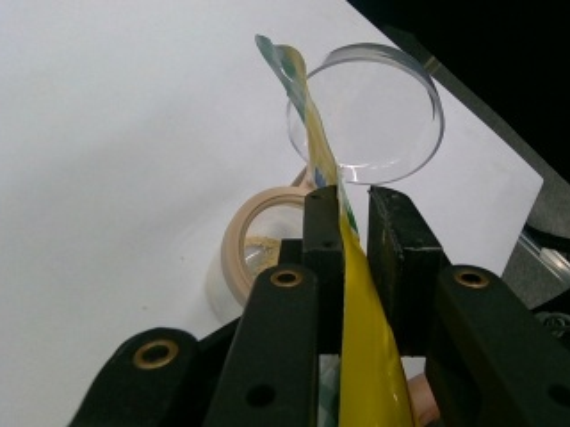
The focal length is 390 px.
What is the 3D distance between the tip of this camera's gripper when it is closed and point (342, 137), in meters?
0.110

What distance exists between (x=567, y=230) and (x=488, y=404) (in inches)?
66.90

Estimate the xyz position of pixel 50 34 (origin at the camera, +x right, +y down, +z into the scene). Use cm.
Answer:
(-18.9, -14.6, 32.8)

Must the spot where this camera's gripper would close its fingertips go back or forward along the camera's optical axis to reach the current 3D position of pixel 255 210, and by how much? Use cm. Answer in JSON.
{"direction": "forward", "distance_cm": 10.9}

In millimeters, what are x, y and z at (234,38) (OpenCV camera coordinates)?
(-49, -172, 383)

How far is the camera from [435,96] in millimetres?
171

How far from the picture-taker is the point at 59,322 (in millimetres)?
254

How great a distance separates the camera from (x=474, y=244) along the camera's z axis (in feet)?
1.223

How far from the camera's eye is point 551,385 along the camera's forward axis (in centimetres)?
4.8

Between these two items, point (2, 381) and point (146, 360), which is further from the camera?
point (2, 381)

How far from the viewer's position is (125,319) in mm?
265

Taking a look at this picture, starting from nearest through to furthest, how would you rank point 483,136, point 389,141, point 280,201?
point 389,141
point 280,201
point 483,136

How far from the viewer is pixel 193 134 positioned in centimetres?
33.1

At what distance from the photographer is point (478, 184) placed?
1.325ft

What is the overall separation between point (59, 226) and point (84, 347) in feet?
0.274

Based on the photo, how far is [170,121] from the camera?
329 mm

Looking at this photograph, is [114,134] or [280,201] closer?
[280,201]

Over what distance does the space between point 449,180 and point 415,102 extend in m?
0.243

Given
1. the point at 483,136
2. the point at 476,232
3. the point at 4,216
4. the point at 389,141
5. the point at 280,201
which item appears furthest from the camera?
the point at 483,136

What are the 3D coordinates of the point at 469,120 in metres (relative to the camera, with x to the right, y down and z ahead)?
(0.217, -0.110, 0.438)

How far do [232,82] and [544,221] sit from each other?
144.8 centimetres

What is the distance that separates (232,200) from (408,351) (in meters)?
0.249

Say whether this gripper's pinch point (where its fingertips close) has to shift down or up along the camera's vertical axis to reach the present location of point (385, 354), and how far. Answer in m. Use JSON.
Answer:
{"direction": "down", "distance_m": 0.026}

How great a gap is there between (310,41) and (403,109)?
264 mm

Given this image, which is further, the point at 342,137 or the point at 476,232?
the point at 476,232

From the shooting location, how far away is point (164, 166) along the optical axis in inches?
12.34

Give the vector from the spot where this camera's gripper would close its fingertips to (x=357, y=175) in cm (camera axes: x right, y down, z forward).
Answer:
(2.3, -2.4, 11.0)
